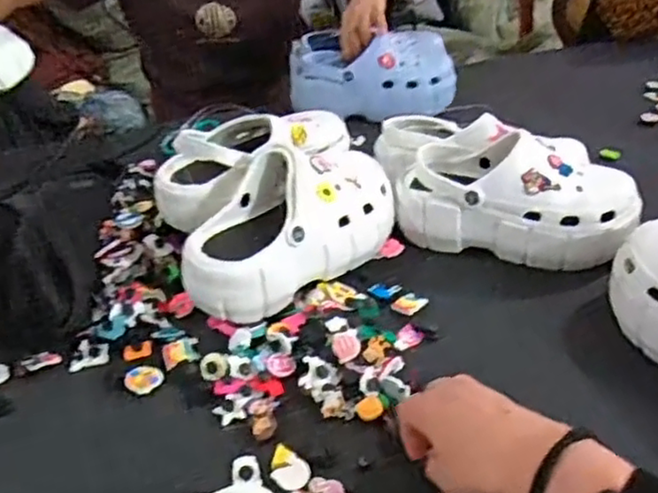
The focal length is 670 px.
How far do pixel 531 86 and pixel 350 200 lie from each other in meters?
0.82

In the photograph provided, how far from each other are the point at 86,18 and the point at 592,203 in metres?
2.08

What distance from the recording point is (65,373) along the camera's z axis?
0.61 metres

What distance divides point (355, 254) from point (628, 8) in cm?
90.1

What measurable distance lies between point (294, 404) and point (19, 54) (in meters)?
0.70

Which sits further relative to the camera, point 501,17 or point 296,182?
point 501,17

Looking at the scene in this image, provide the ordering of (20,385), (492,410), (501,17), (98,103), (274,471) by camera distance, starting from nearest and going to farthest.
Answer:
(492,410), (274,471), (20,385), (98,103), (501,17)

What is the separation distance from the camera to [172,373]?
23.26 inches

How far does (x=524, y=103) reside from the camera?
1.37 m

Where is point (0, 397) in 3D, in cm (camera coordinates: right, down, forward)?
(-28.2, 12.9, 58.7)

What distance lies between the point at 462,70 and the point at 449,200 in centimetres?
83.7

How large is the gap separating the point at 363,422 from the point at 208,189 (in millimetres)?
296

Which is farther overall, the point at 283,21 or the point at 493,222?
the point at 283,21

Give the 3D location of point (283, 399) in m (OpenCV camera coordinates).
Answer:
(-0.037, 0.126, 0.554)

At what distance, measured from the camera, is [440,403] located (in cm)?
42.3

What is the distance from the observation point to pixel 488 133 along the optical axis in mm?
733

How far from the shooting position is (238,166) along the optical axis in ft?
2.26

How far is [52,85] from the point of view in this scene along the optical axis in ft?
7.72

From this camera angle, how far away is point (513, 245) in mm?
684

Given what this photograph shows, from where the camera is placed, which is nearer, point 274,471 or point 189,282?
point 274,471

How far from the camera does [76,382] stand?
59.6 cm

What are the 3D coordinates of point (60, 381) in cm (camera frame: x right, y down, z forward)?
(-23.5, 11.8, 59.8)

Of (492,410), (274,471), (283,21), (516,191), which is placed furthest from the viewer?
(283,21)
